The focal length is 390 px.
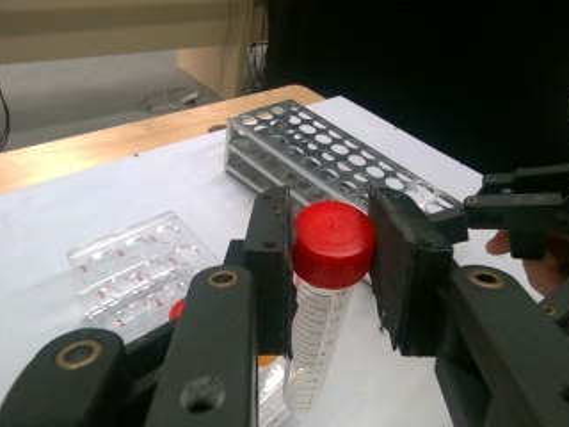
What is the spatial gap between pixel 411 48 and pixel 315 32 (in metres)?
0.43

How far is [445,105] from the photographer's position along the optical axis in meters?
1.10

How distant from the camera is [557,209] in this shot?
204 mm

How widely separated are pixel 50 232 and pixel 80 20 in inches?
52.52

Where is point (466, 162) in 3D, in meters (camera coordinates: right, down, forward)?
(0.522, -0.145, 1.096)

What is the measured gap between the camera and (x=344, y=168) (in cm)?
38.5

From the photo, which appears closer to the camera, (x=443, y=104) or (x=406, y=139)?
(x=406, y=139)

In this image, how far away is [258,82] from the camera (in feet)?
6.66

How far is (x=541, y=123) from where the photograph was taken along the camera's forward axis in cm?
91.1

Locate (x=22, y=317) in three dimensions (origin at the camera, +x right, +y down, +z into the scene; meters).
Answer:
(-0.194, 0.077, 0.286)

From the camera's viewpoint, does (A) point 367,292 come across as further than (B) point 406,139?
No

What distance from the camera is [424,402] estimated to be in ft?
0.95

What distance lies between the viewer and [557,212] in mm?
205

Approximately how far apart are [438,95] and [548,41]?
0.983 feet

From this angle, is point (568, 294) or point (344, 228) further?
point (568, 294)

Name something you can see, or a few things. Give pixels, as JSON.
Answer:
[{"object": "red-capped clear tube", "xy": [333, 242]}]

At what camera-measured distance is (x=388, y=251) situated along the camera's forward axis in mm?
91

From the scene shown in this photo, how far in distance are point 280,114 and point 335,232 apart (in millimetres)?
365
